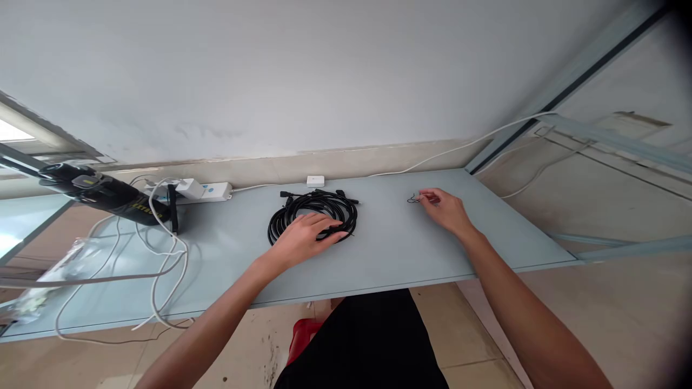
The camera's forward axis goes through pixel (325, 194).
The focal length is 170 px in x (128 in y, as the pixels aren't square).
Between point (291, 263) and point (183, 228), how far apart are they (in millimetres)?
431

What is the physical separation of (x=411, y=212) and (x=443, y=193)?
96mm

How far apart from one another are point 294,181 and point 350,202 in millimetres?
217

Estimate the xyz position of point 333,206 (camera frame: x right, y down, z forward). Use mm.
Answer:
(20, 43, 452)

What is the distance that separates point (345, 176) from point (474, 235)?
14.40 inches

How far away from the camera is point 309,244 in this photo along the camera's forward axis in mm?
301

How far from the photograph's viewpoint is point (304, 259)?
0.977 ft

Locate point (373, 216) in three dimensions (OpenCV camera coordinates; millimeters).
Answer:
(120, 75, 432)

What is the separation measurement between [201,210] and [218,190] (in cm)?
9.7

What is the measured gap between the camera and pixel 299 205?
0.438 m

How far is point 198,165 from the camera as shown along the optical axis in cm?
46.4

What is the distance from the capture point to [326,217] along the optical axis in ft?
1.098

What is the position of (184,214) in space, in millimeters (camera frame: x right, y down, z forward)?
(-411, 81, 499)

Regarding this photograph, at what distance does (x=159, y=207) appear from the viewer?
468mm

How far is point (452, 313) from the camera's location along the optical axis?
0.764 m

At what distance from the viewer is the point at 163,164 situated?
455 millimetres

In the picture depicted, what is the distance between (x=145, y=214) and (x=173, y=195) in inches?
5.42

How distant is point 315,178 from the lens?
20.48 inches
